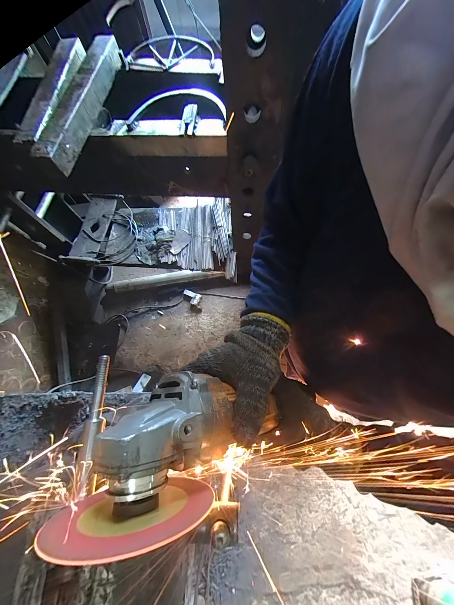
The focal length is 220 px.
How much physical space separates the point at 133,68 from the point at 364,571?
1.955 m

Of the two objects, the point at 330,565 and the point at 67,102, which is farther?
the point at 330,565

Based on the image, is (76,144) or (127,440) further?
(76,144)

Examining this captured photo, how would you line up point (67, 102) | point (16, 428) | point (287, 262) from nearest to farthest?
1. point (287, 262)
2. point (16, 428)
3. point (67, 102)

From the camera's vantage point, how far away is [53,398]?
371 mm

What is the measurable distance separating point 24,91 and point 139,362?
3.713 ft

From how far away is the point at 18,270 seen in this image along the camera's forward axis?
1080 mm

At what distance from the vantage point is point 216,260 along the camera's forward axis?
1.009 m

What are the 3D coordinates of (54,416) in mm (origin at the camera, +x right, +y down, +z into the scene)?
(-292, 192, 377)

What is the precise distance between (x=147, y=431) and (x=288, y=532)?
1.324 metres

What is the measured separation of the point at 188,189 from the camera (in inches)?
24.28

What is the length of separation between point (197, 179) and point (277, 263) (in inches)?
16.63

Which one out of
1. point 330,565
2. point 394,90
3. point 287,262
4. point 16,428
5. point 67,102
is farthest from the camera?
point 330,565

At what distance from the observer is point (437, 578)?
0.909 meters

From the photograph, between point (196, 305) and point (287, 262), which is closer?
point (287, 262)

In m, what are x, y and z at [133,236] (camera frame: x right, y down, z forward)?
(-0.457, -0.321, 1.083)

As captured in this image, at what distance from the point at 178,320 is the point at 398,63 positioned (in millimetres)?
1298

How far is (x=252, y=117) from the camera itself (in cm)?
42.9

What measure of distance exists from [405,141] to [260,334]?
0.661 feet

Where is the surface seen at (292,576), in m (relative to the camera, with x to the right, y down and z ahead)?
(0.278, 1.169, 0.948)

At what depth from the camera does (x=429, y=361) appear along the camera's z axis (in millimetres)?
198

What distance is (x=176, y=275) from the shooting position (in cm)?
137.9

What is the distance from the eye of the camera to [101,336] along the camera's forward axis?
49.57 inches
